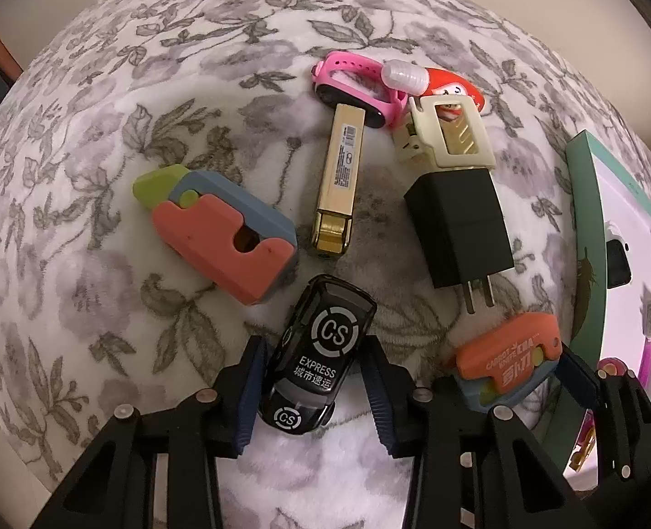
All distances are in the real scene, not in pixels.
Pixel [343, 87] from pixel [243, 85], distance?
0.070 m.
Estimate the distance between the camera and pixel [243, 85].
0.155 m.
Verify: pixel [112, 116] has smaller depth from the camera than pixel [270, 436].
No.
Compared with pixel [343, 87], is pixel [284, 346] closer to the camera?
Yes.
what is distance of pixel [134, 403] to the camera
0.114 m.
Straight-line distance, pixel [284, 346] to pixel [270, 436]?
0.054 m.
